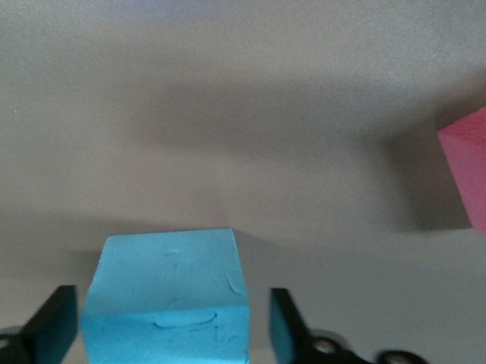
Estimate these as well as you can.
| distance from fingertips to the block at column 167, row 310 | 3.6 centimeters |
